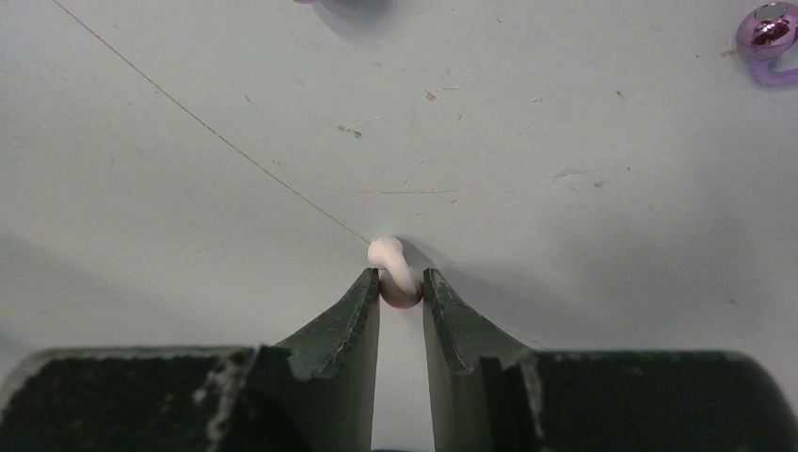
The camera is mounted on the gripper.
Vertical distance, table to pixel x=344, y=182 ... 0.000 metres
